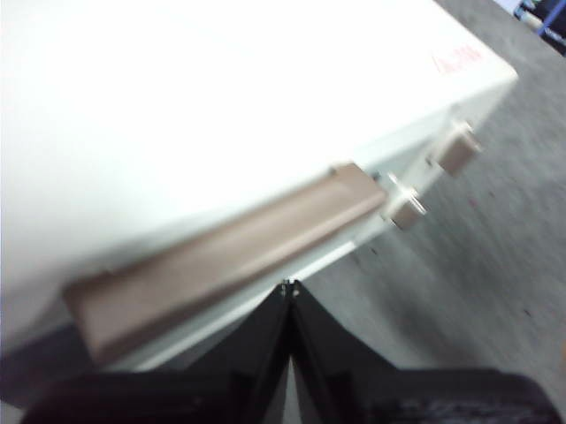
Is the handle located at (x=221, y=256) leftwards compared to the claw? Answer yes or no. yes
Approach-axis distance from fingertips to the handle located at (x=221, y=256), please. The handle located at (x=221, y=256): 0.032 meters.
